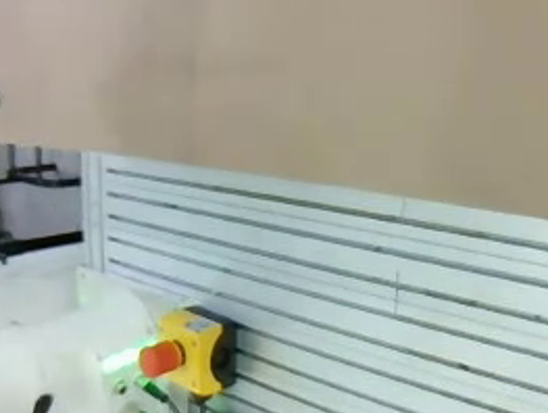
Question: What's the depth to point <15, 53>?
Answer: 84.7 centimetres

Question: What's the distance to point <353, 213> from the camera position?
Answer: 70.8 centimetres

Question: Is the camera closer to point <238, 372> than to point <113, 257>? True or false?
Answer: True

